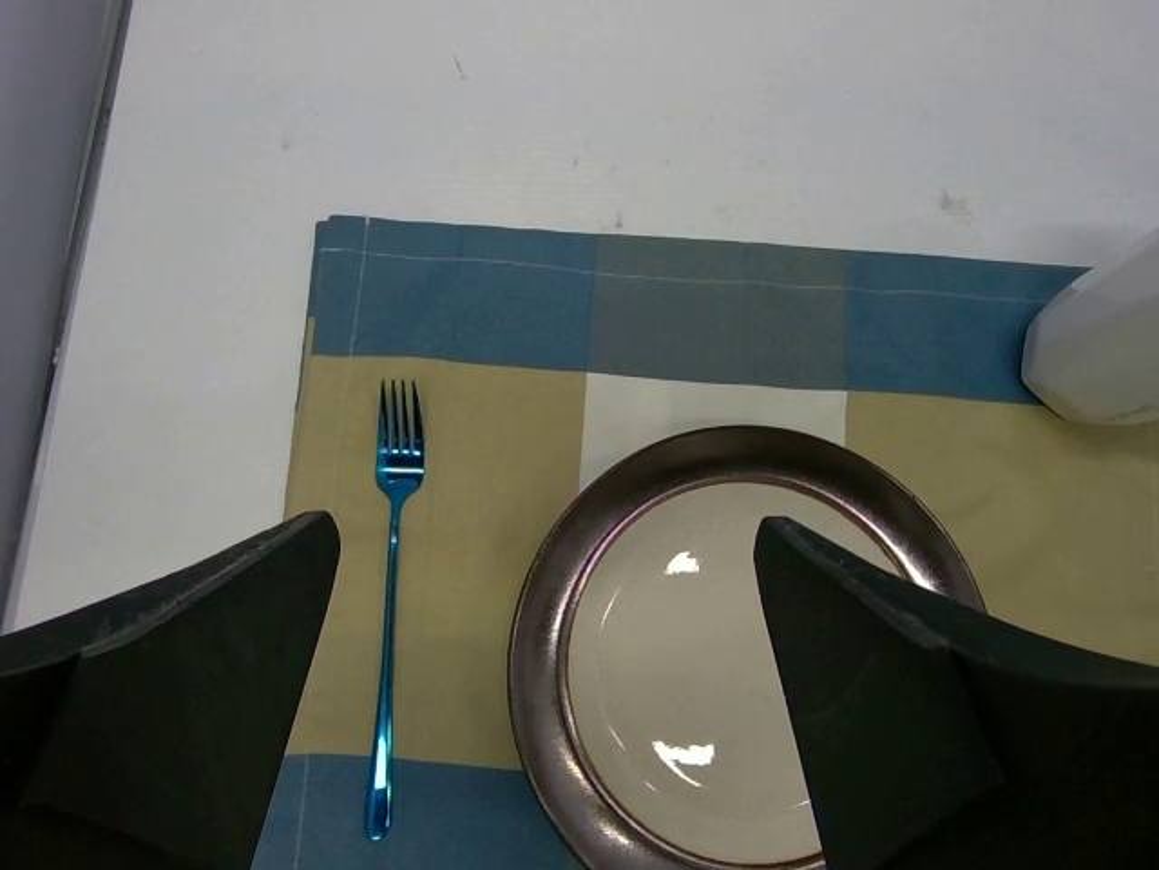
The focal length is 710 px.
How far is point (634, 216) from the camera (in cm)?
38.9
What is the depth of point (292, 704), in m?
0.127
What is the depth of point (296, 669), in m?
0.128
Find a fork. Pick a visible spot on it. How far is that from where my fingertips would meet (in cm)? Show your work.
Where the fingertips would meet: pixel (545, 527), depth: about 14.9 cm
Fork: pixel (388, 617), depth: about 33.7 cm
Ahead = object depth - fingertip depth = 33.7 - 14.9 = 18.8 cm
Right of the fingertips: about -8.2 cm
Down from the fingertips: about 6.4 cm
Total distance = sqrt(ahead^2 + right^2 + down^2) = sqrt(18.8^2 + (-8.2)^2 + 6.4^2) = 21.5 cm
